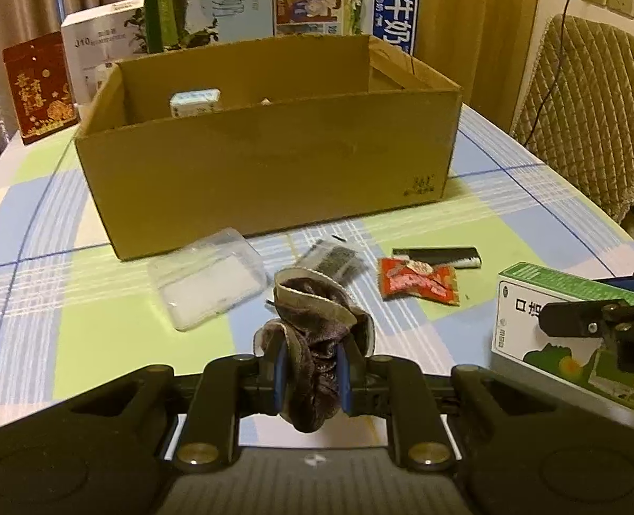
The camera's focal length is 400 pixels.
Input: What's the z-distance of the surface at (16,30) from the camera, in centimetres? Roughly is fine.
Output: roughly 97 centimetres
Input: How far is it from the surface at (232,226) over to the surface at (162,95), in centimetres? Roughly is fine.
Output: roughly 23 centimetres
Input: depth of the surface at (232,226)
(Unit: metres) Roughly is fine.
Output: roughly 0.35 metres
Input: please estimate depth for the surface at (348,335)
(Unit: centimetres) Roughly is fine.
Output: roughly 14 centimetres
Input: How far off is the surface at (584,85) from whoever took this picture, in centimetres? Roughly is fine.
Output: roughly 71 centimetres
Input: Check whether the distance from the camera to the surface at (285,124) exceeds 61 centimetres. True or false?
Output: false
